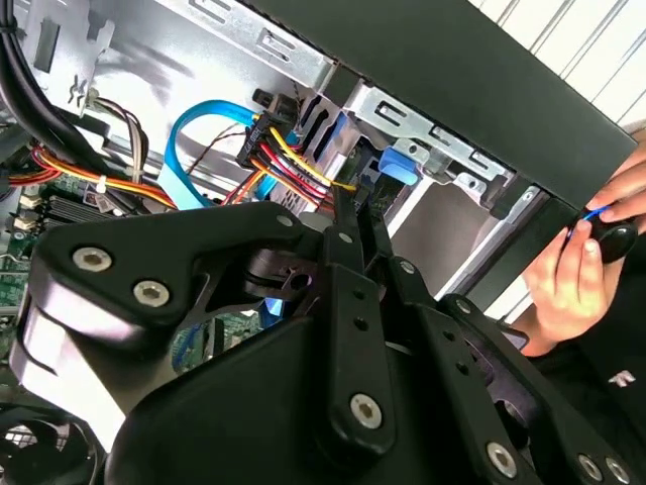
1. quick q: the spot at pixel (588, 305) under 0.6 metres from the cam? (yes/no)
Yes.
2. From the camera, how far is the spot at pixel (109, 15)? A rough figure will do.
Approximately 0.25 metres.
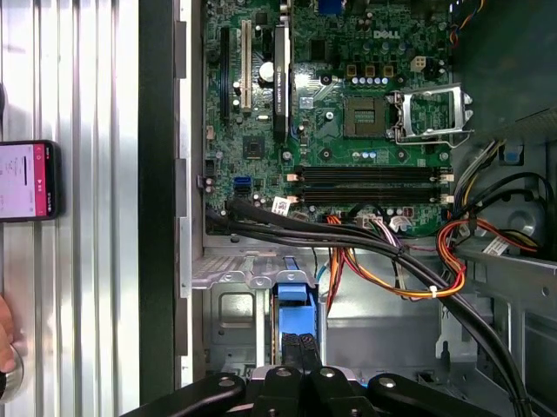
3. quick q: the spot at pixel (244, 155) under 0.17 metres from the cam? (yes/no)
No.
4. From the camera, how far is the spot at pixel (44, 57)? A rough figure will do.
Approximately 0.35 metres.
